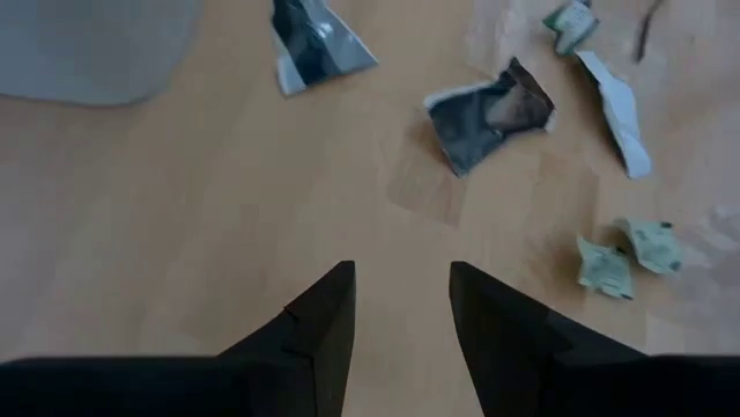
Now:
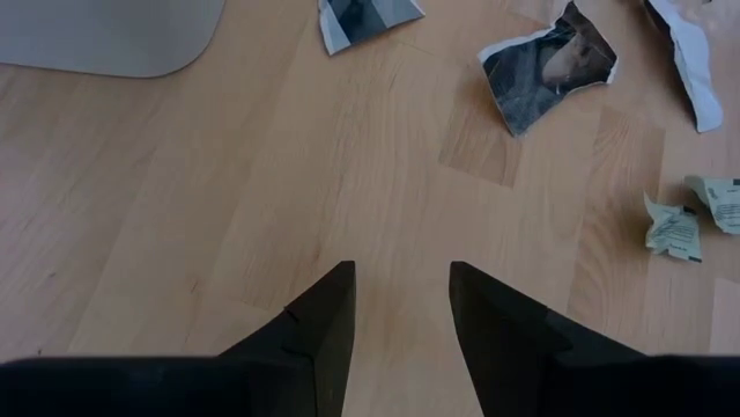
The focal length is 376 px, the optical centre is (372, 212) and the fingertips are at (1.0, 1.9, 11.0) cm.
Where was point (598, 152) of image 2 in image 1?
[537, 194]
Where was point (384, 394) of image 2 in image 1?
out of view
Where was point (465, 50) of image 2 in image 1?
[414, 96]
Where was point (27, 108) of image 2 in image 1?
out of view
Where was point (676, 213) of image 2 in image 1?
[607, 253]
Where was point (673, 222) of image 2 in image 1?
[606, 262]
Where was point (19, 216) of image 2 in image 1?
out of view
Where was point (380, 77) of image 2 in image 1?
[334, 117]
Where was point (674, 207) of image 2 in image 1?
[606, 248]
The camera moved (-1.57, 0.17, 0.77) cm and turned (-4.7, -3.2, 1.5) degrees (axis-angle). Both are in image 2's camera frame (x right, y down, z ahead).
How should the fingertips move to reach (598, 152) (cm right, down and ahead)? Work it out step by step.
Same point in image 1: (537, 194)
Lens distortion: small
Corrected for the turn = (537, 194) rotated by (4.7, 3.2, -1.5) degrees = (563, 157)
Parallax in x = 563 − 598 = -35 px
Pixels from centre = 563 − 372 = 191 px
Depth = (focal length × move right − pixels from centre × move ahead) ÷ parallax = (376 × (-1.57) − 191 × 0.77) ÷ (-35) = (-590.32 − 147.07) ÷ (-35) = -737.39 ÷ (-35) = 21.1 cm
Right of the camera = (x − centre x) × depth ÷ focal length = (598 − 372) × 21.1 ÷ 376 = 12.7 cm
Down from the camera = (y − centre y) × depth ÷ focal length = (152 − 212) × 21.1 ÷ 376 = -3.4 cm
From the fingertips = (right, down, depth) − fingertips = (12.7, -3.4, 21.1) − (1.0, 1.9, 11.0) = (11.7, -5.3, 10.1) cm
Is that point where the fingertips would close? no
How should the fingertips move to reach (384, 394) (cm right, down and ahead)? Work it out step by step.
Same point in image 1: out of view, so can't triangulate
Depth by eye ≈ 16.7 cm
Right of the camera = (x − centre x) × depth ÷ focal length = (384 − 372) × 16.7 ÷ 376 = 0.5 cm
Down from the camera = (y − centre y) × depth ÷ focal length = (394 − 212) × 16.7 ÷ 376 = 8.1 cm
From the fingertips = (right, down, depth) − fingertips = (0.5, 8.1, 16.7) − (1.0, 1.9, 11.0) = (-0.5, 6.2, 5.7) cm
Is that point where the fingertips would close? no
